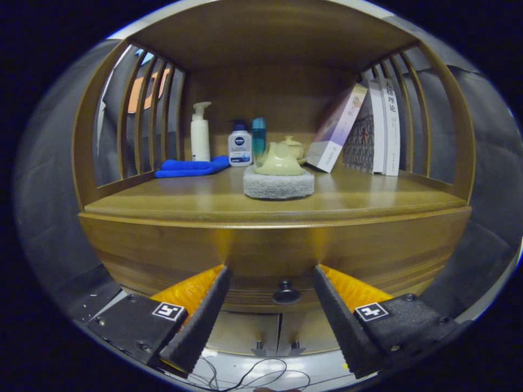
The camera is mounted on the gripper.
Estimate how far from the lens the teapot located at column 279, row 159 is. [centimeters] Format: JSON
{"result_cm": 16.7}
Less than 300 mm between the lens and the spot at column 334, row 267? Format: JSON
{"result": true}
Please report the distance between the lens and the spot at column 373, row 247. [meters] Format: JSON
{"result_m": 0.127}
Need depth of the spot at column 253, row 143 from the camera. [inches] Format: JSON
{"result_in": 16.8}
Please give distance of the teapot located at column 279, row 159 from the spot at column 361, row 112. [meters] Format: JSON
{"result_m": 0.303}
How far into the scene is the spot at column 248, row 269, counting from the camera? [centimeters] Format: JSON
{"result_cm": 13.7}
